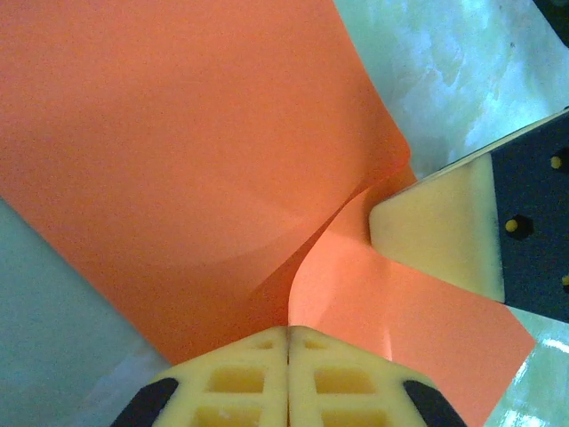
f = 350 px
Prompt: Depth of the spot at column 420, row 13 from the viewer? Report lengths in cm.
Response: About 13.0 cm from the camera.

Prompt: Depth of the spot at column 155, row 165 from the viewer? Report lengths in cm.
Response: About 7.6 cm from the camera.

Prompt: Depth of the spot at column 158, row 391 from the viewer? Report lengths in cm.
Response: About 6.1 cm from the camera.

Prompt: Depth of the spot at column 450, row 346 from the viewer? Report lengths in cm.
Response: About 14.1 cm from the camera.

Prompt: Depth of the spot at column 302, row 56 from the viewer? Report lengths in cm.
Response: About 9.9 cm from the camera.

Prompt: Depth of the spot at column 136, row 205 from the viewer? Report lengths in cm.
Response: About 7.4 cm from the camera.

Prompt: If I'm looking through this camera, how far away is the spot at column 346, row 16? Report lengths in cm.
Response: About 10.8 cm.

Prompt: What's the spatial distance between the spot at column 420, row 13 and the spot at column 158, row 391? Report lengths in cm.
Response: Looks like 14.6 cm.

